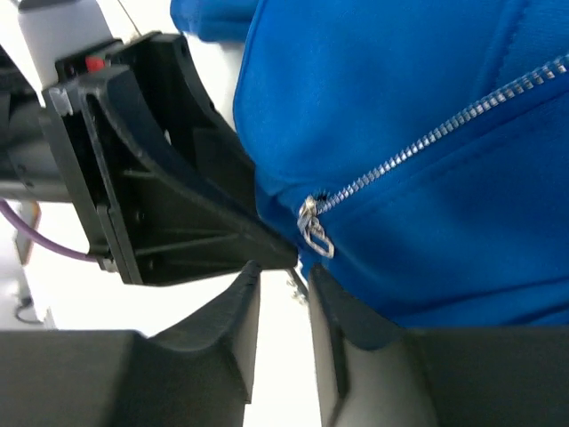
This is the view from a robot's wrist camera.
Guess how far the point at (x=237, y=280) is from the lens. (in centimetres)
11.9 centimetres.
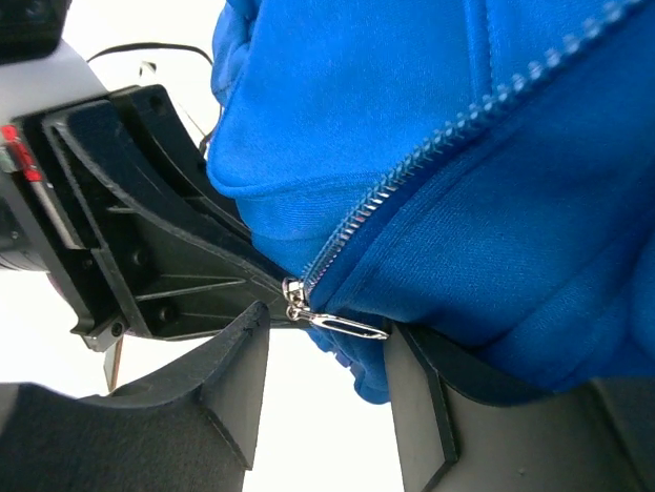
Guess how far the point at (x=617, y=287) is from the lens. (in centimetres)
9.2 centimetres.
